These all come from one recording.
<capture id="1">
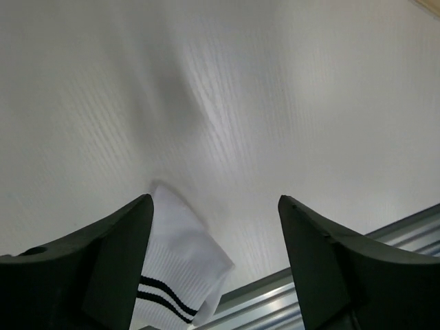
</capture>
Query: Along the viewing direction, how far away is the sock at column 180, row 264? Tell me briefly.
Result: Around 273 millimetres.
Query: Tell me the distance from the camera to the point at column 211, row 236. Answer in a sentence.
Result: The camera is 273 millimetres from the point at column 211, row 236.
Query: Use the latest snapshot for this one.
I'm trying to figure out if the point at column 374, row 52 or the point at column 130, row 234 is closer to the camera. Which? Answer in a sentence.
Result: It's the point at column 130, row 234.
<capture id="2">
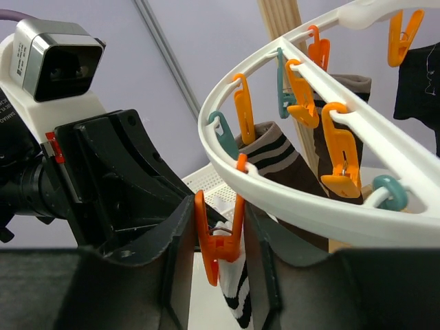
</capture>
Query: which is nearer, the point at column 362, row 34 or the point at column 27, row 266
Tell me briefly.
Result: Should be the point at column 27, row 266.
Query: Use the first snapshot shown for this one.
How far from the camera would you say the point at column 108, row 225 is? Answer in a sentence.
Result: Its depth is about 96 millimetres.
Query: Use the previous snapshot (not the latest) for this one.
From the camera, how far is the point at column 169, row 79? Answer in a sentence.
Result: I'd say 205 millimetres.
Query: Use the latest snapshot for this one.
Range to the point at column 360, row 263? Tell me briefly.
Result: 38 millimetres, roughly.
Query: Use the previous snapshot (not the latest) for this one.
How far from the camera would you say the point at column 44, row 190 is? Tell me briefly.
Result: Depth: 214 millimetres.
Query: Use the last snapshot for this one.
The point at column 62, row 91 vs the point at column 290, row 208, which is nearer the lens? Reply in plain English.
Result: The point at column 290, row 208, by the look of it.
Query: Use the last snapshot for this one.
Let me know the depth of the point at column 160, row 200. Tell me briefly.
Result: Somewhere near 174 millimetres.
